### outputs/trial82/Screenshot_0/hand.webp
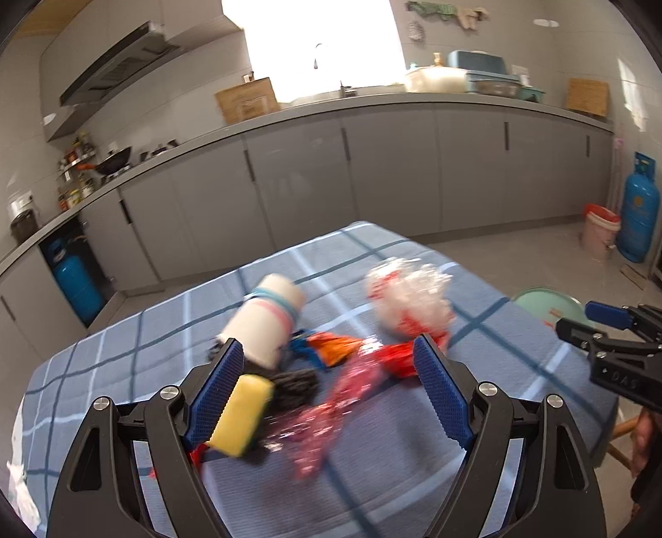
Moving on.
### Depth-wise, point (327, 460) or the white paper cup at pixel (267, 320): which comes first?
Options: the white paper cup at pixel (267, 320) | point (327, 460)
point (327, 460)

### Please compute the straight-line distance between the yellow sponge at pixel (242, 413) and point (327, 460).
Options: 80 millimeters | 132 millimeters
80 millimeters

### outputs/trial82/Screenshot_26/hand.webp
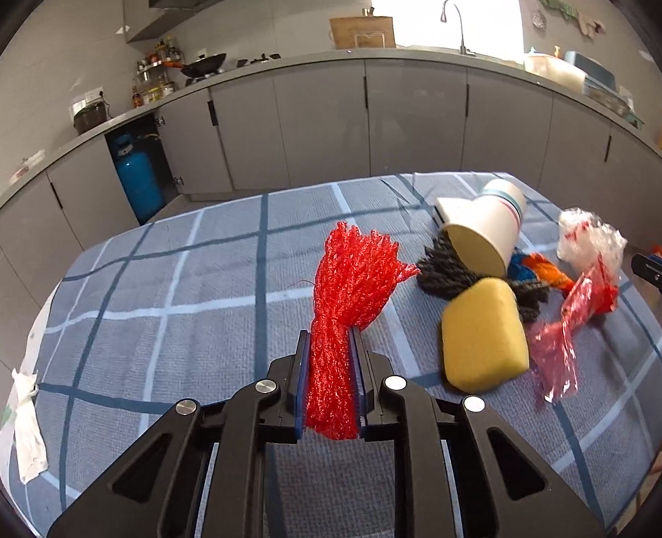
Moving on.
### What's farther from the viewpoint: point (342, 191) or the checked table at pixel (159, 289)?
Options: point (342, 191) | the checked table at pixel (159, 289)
point (342, 191)

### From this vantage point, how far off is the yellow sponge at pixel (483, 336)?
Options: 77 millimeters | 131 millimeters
131 millimeters

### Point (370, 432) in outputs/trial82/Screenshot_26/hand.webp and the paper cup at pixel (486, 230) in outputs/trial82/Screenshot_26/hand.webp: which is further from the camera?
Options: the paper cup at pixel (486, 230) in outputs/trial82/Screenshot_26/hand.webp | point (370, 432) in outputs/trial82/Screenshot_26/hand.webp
the paper cup at pixel (486, 230) in outputs/trial82/Screenshot_26/hand.webp

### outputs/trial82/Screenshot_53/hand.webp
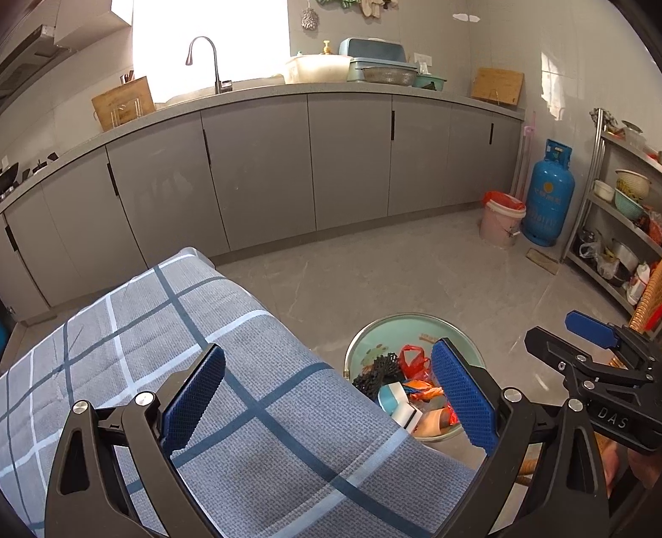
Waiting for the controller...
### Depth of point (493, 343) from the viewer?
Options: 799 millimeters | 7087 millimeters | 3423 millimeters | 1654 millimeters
799 millimeters

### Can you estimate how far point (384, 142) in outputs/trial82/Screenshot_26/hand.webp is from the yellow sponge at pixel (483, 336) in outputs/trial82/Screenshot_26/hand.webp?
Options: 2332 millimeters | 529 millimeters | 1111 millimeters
1111 millimeters

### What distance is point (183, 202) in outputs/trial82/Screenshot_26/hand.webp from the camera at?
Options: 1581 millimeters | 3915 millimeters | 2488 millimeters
1581 millimeters

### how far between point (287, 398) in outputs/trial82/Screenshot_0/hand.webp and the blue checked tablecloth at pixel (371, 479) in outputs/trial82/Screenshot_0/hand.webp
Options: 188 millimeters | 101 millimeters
101 millimeters

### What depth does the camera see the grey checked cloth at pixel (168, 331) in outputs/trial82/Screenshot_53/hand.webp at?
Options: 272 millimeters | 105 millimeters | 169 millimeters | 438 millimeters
272 millimeters

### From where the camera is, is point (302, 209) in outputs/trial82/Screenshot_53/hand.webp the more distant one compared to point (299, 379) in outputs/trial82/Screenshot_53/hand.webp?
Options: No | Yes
Yes

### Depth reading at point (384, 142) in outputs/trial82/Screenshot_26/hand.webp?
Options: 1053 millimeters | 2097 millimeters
1053 millimeters

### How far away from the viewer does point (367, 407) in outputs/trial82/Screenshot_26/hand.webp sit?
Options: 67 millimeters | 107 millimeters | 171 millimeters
67 millimeters

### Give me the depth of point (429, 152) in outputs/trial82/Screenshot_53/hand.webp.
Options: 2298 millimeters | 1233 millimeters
1233 millimeters

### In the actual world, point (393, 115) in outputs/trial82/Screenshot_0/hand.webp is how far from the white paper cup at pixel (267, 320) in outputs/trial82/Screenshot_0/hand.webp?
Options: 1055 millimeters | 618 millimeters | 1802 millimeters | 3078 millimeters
1055 millimeters

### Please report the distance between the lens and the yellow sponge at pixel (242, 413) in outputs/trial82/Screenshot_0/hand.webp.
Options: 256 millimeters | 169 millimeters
169 millimeters

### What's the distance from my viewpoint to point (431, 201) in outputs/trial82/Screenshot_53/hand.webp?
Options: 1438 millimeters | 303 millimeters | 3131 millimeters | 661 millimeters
1438 millimeters

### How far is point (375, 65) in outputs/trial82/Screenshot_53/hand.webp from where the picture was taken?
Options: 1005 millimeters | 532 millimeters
1005 millimeters

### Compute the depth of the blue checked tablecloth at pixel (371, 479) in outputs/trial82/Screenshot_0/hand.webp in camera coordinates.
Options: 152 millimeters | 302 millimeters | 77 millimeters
152 millimeters

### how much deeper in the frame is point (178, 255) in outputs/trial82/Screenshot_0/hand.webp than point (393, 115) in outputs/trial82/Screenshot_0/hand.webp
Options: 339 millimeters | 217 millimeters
339 millimeters

